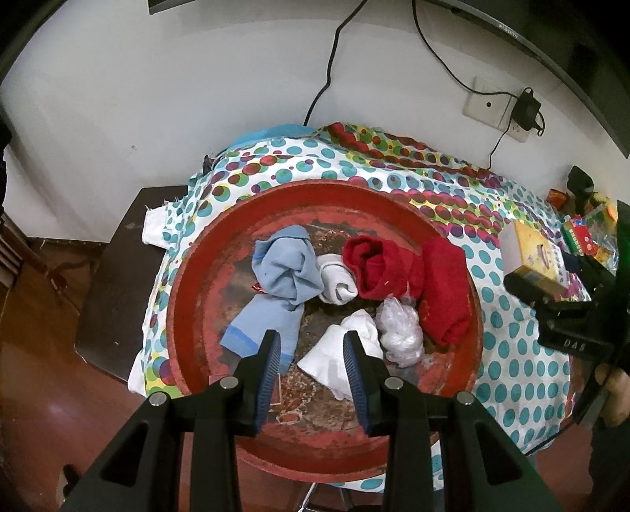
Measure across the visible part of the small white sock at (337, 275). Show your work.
Actual size: about 4.9 cm
Endpoints: (336, 254), (339, 305)
Size in pixels = sqrt((339 - 336)^2 + (305 - 254)^2) = 51 px
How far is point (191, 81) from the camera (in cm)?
31.1
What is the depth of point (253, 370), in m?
0.08
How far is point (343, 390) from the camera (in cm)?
17.1
